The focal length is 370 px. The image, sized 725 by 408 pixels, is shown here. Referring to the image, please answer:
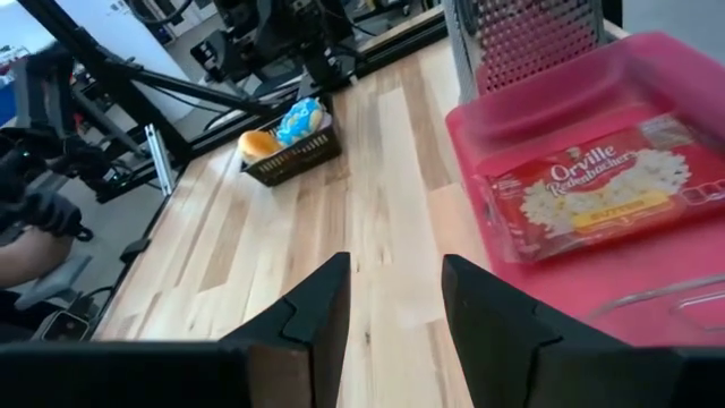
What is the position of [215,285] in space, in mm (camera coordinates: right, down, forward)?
(-183, 99, 457)

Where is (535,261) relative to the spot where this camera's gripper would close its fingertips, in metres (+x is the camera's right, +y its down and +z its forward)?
(0.118, 0.023, 0.163)

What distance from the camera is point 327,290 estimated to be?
0.261ft

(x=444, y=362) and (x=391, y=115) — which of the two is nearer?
(x=444, y=362)

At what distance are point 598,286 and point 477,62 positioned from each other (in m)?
0.22

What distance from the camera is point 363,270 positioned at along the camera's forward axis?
0.36 metres

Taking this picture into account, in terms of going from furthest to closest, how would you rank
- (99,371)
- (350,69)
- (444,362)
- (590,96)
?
1. (350,69)
2. (590,96)
3. (444,362)
4. (99,371)

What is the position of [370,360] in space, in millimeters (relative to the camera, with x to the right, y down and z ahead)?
(7, 124, 292)

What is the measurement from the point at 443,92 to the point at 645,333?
1.288 ft

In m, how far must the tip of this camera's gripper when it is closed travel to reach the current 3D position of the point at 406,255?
0.24

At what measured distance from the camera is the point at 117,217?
0.79 metres

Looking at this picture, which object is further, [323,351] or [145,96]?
[145,96]

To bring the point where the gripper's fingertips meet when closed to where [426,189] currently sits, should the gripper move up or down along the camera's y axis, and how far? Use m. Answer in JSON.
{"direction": "up", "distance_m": 0.036}

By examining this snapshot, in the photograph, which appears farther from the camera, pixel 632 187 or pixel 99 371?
pixel 632 187

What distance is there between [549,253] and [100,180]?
959 millimetres

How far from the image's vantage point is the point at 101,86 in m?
0.68

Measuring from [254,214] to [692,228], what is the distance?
476mm

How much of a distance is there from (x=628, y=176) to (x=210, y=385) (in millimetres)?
331

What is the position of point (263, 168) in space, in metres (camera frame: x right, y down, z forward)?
(-0.143, -0.054, 0.529)

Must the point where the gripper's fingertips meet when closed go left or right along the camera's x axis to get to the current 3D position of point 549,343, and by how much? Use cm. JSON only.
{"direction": "right", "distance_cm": 1.9}

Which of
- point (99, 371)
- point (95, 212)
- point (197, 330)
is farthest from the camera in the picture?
point (95, 212)

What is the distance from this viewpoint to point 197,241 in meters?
0.55

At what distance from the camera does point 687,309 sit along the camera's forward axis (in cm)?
21.8

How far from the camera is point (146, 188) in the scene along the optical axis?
0.83 metres

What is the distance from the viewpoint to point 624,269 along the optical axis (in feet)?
0.81

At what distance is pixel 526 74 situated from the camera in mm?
345

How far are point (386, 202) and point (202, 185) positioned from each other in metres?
0.44
